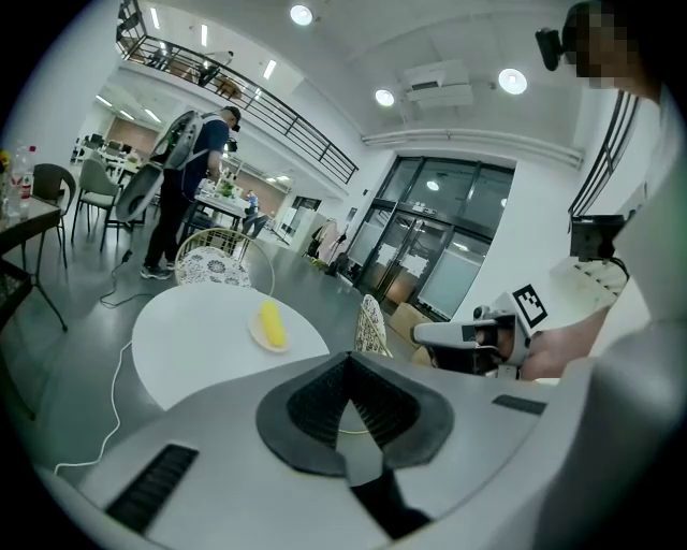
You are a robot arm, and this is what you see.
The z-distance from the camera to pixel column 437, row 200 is 3483 millimeters.
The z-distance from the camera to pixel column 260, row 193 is 4983 millimeters.
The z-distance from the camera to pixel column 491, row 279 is 2265 millimeters.
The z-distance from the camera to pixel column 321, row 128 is 3709 millimeters.
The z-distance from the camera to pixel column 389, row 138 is 3907 millimeters.
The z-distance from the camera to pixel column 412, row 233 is 3779 millimeters.
